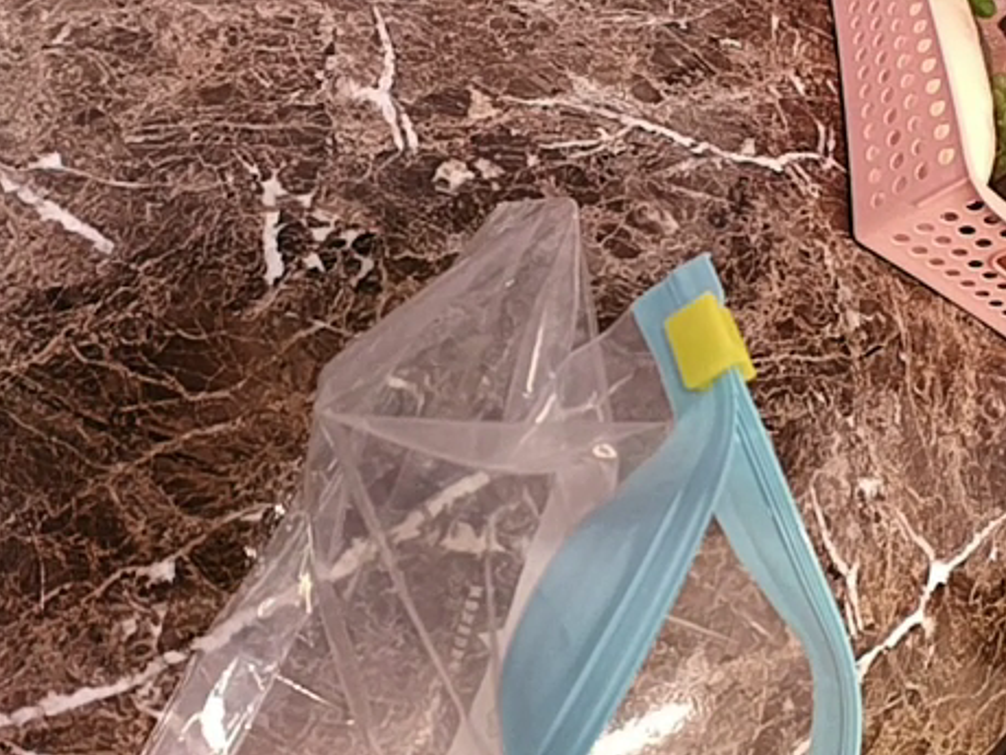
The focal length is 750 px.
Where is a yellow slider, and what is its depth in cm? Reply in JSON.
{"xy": [707, 338], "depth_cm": 11.3}
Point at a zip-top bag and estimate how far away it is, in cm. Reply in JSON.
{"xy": [396, 528], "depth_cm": 22.4}
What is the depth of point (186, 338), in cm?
21.7
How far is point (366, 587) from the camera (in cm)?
21.8
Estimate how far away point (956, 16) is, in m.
0.356
